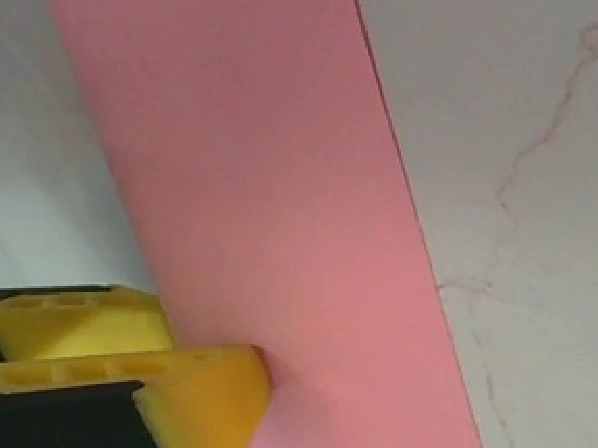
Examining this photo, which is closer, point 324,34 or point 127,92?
point 324,34

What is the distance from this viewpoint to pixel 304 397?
19.5cm

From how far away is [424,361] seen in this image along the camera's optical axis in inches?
5.87

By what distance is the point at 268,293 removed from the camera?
19.2 cm

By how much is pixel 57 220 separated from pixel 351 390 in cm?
17.2

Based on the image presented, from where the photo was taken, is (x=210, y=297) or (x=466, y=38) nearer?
(x=466, y=38)

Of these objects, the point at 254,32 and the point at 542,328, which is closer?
the point at 542,328

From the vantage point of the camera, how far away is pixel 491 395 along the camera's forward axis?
13.6 centimetres

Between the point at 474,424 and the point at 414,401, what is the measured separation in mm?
17

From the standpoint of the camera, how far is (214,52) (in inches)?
6.87

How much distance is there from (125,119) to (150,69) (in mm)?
26

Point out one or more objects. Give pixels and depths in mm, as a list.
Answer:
- paper (291, 227): 173 mm

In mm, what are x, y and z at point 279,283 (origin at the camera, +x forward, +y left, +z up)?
(186, 4, -14)

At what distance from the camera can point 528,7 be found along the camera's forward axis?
4.12 inches

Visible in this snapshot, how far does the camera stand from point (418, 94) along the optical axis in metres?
0.127

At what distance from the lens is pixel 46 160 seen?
29.5 centimetres

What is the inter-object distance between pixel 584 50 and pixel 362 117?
0.048 m

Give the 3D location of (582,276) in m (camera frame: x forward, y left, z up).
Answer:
(0.111, -0.040, -0.007)
